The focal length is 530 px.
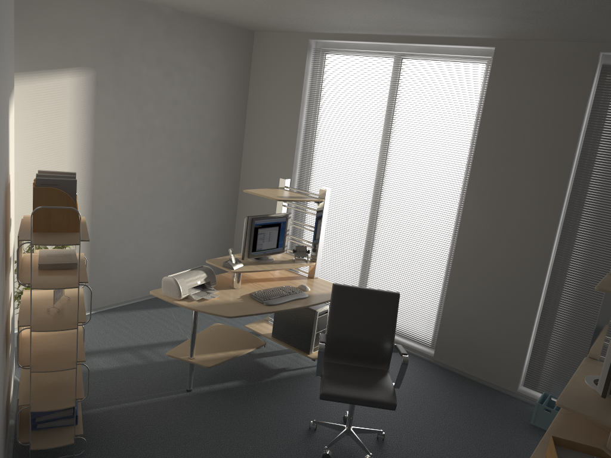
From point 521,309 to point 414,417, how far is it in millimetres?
1335

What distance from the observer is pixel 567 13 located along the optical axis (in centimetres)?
318

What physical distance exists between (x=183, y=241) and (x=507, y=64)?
3759mm

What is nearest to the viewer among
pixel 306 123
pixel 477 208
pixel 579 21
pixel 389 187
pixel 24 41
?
pixel 579 21

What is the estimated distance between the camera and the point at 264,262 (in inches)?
180

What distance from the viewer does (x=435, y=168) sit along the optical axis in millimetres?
5101

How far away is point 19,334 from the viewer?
10.2ft

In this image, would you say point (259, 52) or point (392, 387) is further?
point (259, 52)

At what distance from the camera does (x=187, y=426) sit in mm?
3679

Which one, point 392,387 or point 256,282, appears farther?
point 256,282

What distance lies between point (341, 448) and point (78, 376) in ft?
5.97

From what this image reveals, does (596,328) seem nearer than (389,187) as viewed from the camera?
Yes

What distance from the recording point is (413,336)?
17.4ft

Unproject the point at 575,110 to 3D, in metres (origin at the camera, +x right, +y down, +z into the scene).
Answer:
(2.12, -0.93, 4.15)

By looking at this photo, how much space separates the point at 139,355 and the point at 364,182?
2726 mm

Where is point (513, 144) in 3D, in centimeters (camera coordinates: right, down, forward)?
(175, -71, 446)

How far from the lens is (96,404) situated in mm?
3797

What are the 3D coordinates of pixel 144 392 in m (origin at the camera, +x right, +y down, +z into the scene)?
(-1.22, 1.24, 4.02)

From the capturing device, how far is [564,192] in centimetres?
426

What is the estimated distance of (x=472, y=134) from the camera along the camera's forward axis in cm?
473

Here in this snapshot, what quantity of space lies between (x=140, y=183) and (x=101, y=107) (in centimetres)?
86

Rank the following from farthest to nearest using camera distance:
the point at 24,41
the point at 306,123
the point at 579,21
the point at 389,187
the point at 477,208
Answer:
1. the point at 306,123
2. the point at 389,187
3. the point at 477,208
4. the point at 24,41
5. the point at 579,21

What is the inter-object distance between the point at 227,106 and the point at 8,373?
3.70 metres
